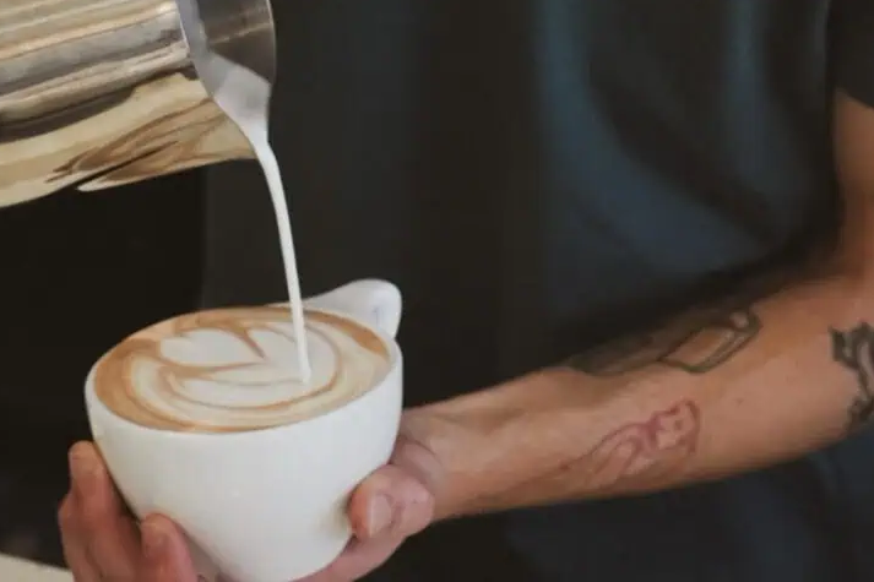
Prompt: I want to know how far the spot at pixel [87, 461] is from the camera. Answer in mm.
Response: Approximately 758 millimetres

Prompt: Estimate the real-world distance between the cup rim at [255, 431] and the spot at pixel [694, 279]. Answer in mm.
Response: Approximately 303 millimetres

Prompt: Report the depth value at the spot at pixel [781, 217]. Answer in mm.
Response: Approximately 959 millimetres

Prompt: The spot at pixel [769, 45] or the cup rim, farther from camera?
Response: The spot at pixel [769, 45]

